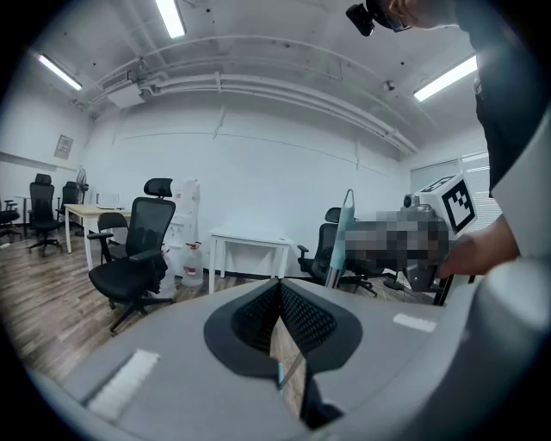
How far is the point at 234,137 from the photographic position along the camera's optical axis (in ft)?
5.539

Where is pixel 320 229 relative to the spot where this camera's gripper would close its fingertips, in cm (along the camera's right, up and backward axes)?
(45.3, -5.5, -116.5)

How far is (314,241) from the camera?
6.268 ft

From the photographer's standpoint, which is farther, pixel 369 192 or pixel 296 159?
pixel 369 192

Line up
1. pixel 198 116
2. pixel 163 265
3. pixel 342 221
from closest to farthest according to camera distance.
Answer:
pixel 342 221
pixel 163 265
pixel 198 116

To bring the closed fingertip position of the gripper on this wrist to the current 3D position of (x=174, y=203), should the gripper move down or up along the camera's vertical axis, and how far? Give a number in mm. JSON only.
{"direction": "up", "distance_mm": 180}

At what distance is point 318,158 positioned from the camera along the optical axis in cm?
186.3

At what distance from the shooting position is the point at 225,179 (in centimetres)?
170.1

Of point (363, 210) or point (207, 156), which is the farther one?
point (363, 210)

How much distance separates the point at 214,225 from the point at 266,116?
1838 millimetres

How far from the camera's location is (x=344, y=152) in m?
1.925

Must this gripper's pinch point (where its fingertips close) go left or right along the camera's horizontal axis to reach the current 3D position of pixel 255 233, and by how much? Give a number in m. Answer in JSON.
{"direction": "left", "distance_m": 0.234}

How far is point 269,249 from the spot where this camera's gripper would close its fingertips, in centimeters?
176.2

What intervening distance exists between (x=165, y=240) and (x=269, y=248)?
4.653 feet

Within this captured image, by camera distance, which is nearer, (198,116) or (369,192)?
(198,116)

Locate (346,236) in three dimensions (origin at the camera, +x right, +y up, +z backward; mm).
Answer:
(99, -24, -167)

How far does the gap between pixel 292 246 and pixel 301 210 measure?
54.5 centimetres

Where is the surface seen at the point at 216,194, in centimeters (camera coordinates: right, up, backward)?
(-80.9, 34.1, -169.5)

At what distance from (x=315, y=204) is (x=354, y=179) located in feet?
2.848

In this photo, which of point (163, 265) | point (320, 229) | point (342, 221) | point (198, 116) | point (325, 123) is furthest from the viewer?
point (325, 123)

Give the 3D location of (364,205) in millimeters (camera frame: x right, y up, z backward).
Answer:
(1553, 234, -2000)

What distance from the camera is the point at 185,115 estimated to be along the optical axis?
1.553 m

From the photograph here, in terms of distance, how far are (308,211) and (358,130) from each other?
1948 millimetres

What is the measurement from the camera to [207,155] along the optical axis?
1648mm

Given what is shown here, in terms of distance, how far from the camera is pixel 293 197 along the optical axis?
72.11 inches

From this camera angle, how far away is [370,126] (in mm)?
1527

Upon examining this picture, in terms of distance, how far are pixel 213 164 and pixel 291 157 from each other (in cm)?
113.5
